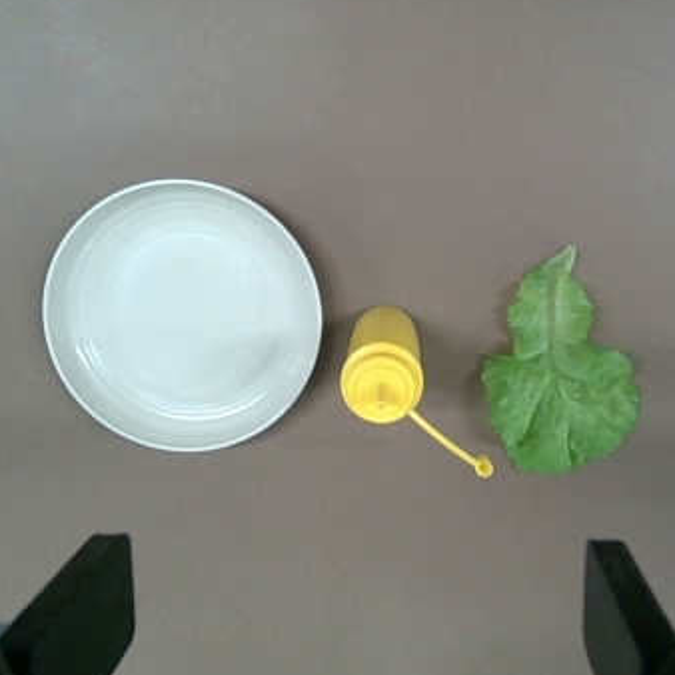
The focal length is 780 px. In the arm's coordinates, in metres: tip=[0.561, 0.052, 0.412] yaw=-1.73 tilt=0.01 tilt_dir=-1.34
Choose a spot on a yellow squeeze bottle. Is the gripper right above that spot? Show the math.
Yellow squeeze bottle: at (382, 378)
Going straight down, the gripper lands at: (388, 295)
Offset right in the picture ≈ -0.003 m
Offset up in the picture ≈ -0.027 m
Picture right, in the arm's axes = (cos(yaw), sin(yaw)) = (cos(-1.73), sin(-1.73)) = (-0.159, -0.987)
Picture up, in the arm's axes = (-sin(yaw), cos(yaw)) = (0.987, -0.159)
Move = offset right · picture right + offset up · picture up = -0.003 · (-0.159, -0.987) + (-0.027) · (0.987, -0.159) = (-0.026, 0.007) m
Target = tip + move = (0.561, 0.052) + (-0.026, 0.007) = (0.535, 0.059) m
Length of the move = √((-0.026)² + 0.007²) = 0.027 m
Lined up (within 0.02 m)? 0.027 ≥ 0.02, so no
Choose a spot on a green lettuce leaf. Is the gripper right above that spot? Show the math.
Green lettuce leaf: at (564, 398)
Going straight down, the gripper lands at: (388, 295)
Offset right in the picture ≈ 0.129 m
Offset up in the picture ≈ -0.079 m
Picture right, in the arm's axes = (cos(yaw), sin(yaw)) = (cos(-1.73), sin(-1.73)) = (-0.159, -0.987)
Picture up, in the arm's axes = (-sin(yaw), cos(yaw)) = (0.987, -0.159)
Move = offset right · picture right + offset up · picture up = 0.129 · (-0.159, -0.987) + (-0.079) · (0.987, -0.159) = (-0.098, -0.115) m
Target = tip + move = (0.561, 0.052) + (-0.098, -0.115) = (0.463, -0.063) m
Length of the move = √((-0.098)² + (-0.115)²) = 0.151 m
Lined up (within 0.02 m)? 0.151 ≥ 0.02, so no
